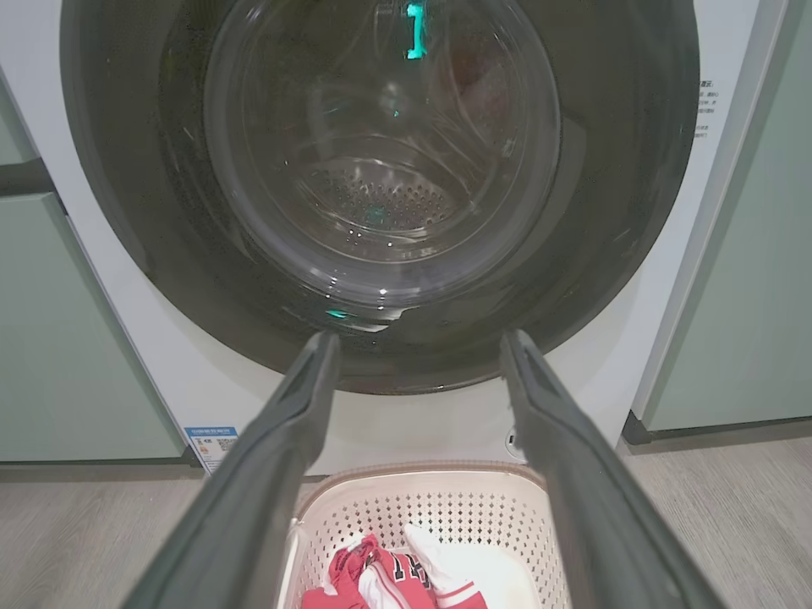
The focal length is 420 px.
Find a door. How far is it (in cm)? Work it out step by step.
Position in the image: (129, 212)
Endpoints: (96, 197), (675, 197)
Apparent size = 675 - 96 = 579 px
Physical size ≈ 48.0 cm
Depth = focal length · physical size / apparent size = 420 · 48.0 / 579 = 34.8 cm
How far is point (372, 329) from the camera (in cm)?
43.1
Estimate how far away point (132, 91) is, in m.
0.31
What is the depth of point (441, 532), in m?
0.53
